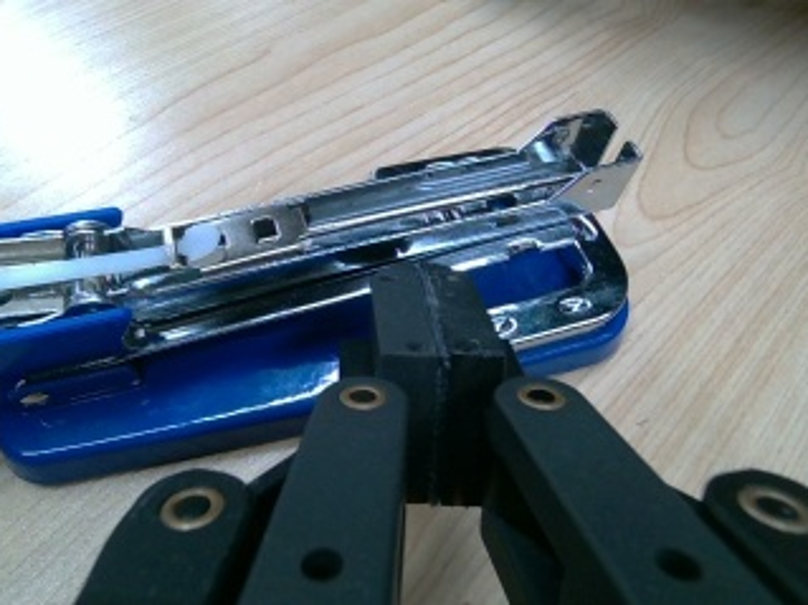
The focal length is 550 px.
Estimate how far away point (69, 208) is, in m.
0.144
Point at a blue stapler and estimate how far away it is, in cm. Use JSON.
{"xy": [155, 337], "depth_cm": 10.1}
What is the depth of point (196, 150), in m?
0.158
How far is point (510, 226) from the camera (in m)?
0.116
